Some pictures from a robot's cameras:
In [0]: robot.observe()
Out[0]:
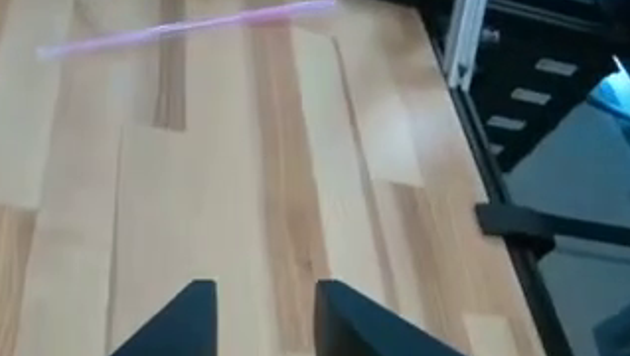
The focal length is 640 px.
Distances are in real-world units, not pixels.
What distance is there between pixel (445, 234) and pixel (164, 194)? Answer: 20.0 centimeters.
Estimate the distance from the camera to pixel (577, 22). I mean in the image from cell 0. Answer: 70.9 centimeters.
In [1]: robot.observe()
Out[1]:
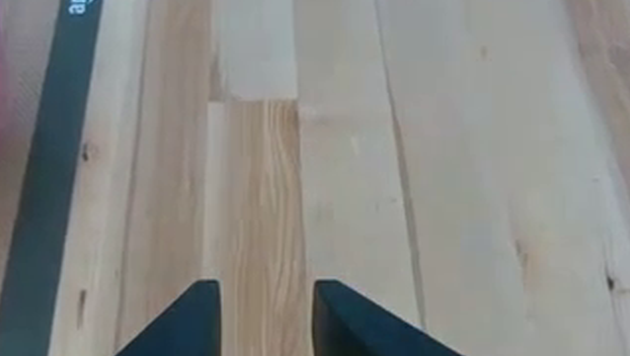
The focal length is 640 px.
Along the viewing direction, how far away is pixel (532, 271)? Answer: 28.1 centimeters.
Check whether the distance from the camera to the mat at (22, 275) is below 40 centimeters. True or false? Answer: True.
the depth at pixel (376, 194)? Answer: 29.6 centimeters.
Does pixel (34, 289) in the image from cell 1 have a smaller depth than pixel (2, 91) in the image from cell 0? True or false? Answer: True.
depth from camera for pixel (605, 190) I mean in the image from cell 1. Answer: 30.4 centimeters.
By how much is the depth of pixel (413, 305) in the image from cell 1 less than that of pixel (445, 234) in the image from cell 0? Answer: 19.8 centimeters.
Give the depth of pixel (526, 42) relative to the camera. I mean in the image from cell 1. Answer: 34.8 centimeters.
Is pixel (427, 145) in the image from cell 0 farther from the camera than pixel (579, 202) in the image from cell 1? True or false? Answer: True.
